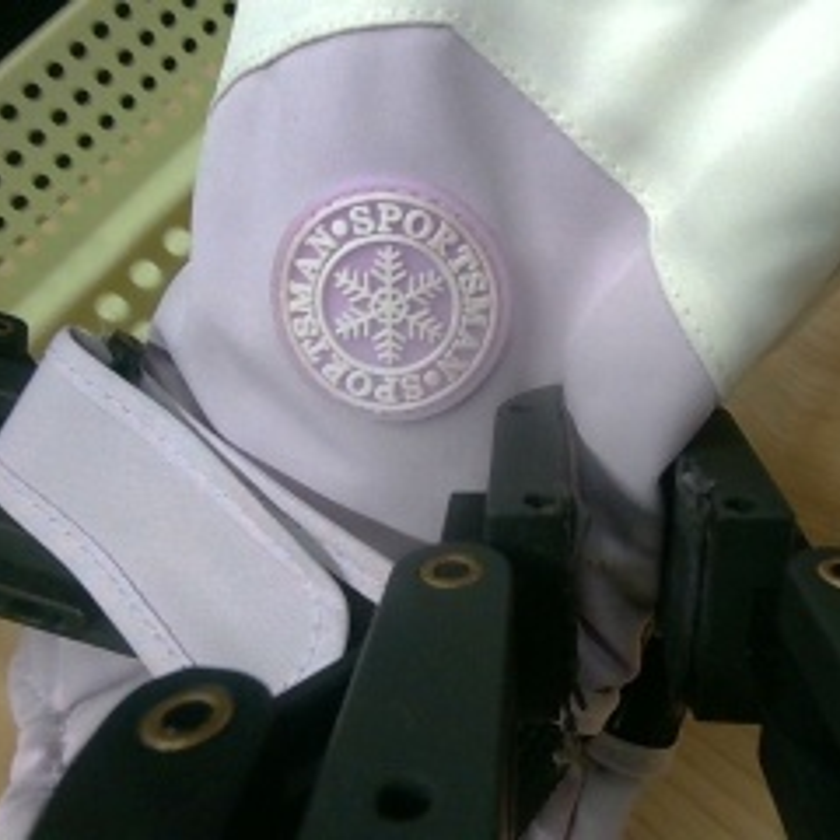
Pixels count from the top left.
Prompt: Would a hand coming straight in from the right edge of the frame pass the glove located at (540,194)'s horizontal position before reaching the round snowflake badge's?
Response: yes

Prompt: If this photo were printed on thin paper and viewed through the back against a light, would the glove appear to the left or right of the round snowflake badge?
Response: left

